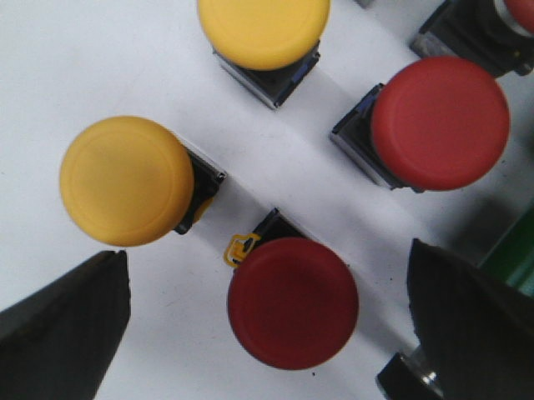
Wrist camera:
Query: Edge to edge, how wide is the red button @ (x=294, y=295) in millimeters?
Result: 38 millimetres.
Query: In this picture, how far from the camera is the red button @ (x=294, y=295) in millimeters?
Result: 118 millimetres.
